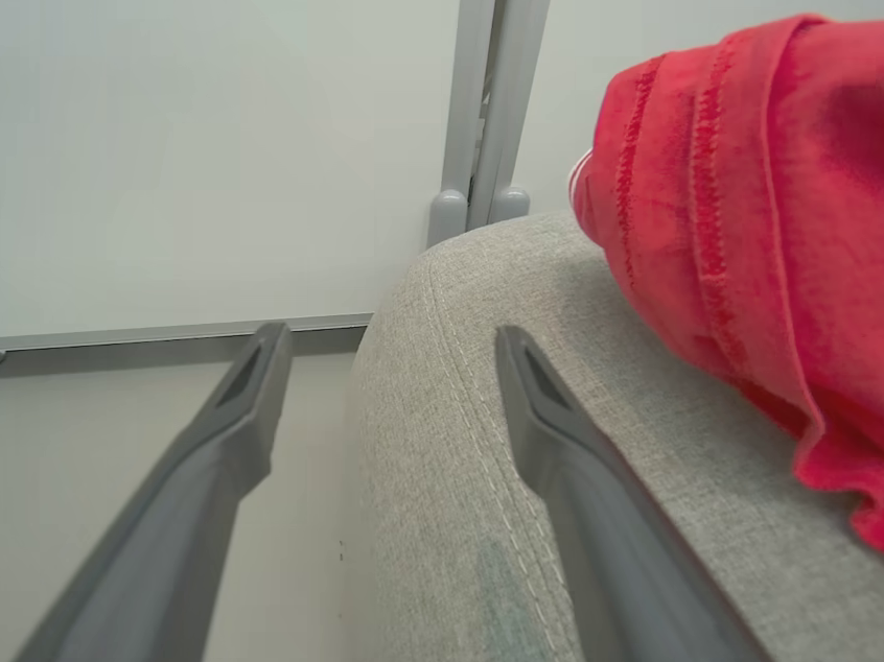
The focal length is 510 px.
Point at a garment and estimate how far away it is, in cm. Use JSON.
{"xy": [808, 182], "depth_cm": 10.0}
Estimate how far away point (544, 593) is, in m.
0.129
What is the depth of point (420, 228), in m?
0.535
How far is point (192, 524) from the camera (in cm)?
6.9
